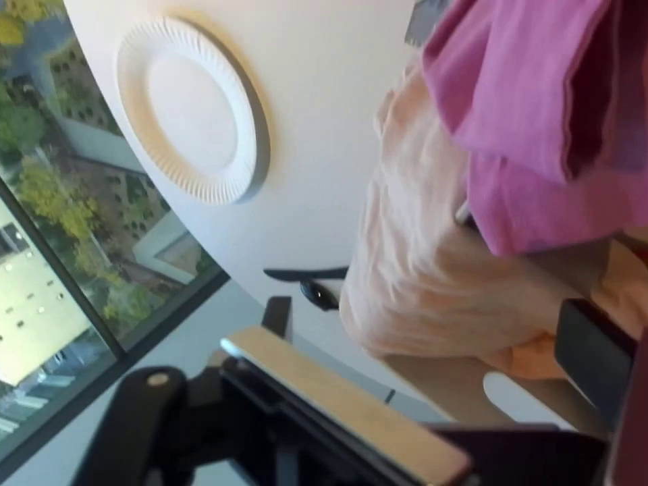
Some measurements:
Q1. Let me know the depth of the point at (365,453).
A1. Maybe 7.8 centimeters.

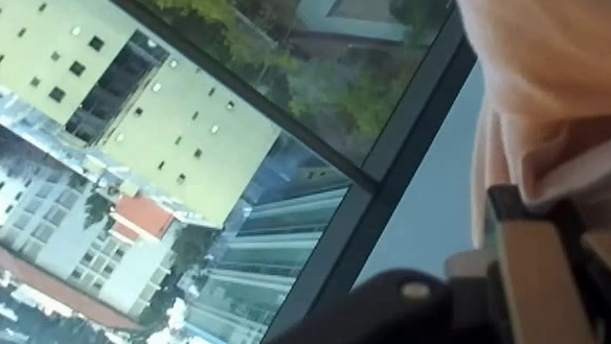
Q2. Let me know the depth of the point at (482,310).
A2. Maybe 12.2 centimeters.

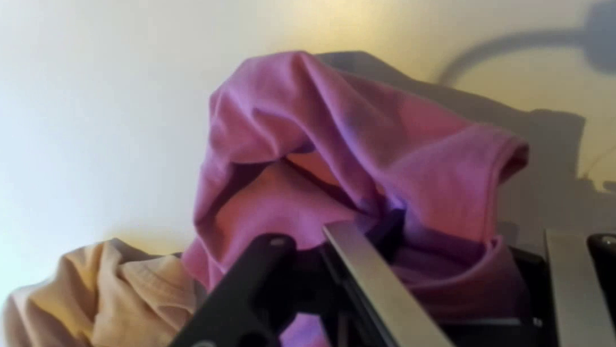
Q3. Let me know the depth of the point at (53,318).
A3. Maybe 27.7 centimeters.

